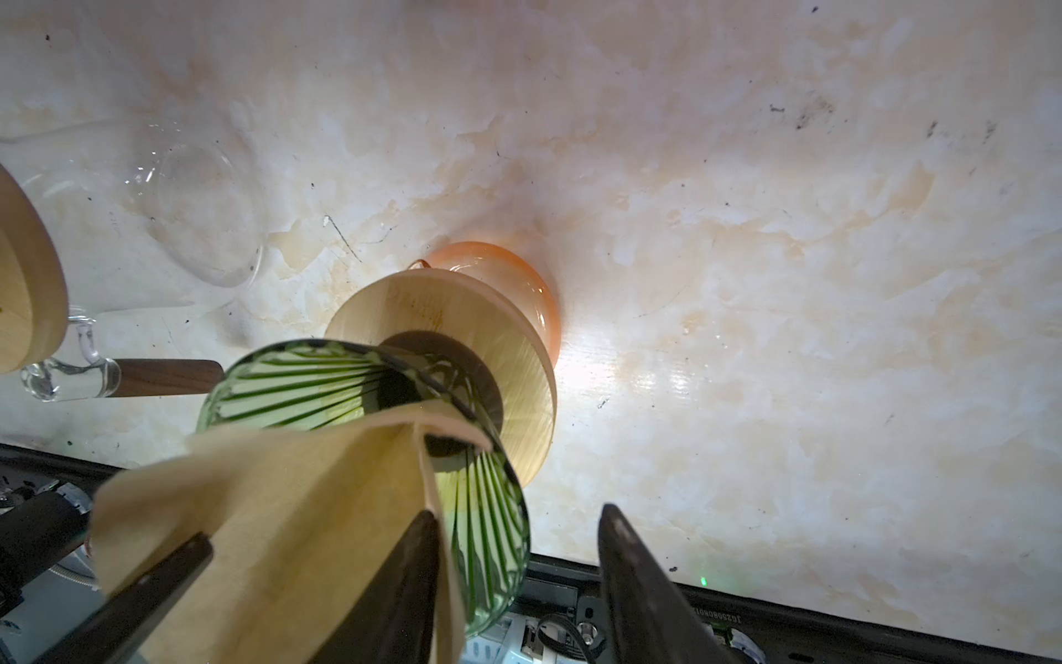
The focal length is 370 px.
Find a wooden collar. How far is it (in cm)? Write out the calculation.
Position in the image: (459, 321)
Edges: (370, 284), (555, 422)
Span in the image = sqrt((555 - 370)^2 + (422 - 284)^2) = 231 px
Actual span ≈ 8.5 cm
Depth = focal length * actual span / span in the image = 370 * 8.5 / 231 = 13.6 cm
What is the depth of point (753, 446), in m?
0.23
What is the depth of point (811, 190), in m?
0.19
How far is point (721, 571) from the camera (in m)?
0.27
